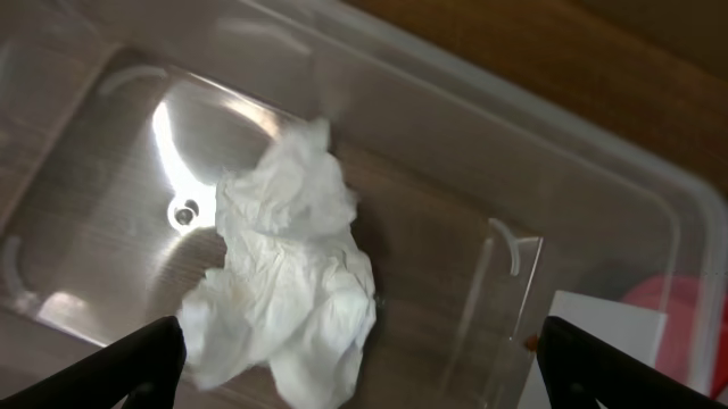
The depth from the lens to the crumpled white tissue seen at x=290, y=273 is 17.6 cm.
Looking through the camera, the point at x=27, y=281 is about 19.5 cm away.
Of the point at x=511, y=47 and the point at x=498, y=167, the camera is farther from the point at x=511, y=47.
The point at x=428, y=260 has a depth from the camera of 22.5 cm.
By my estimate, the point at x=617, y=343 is 15.6 cm from the camera.
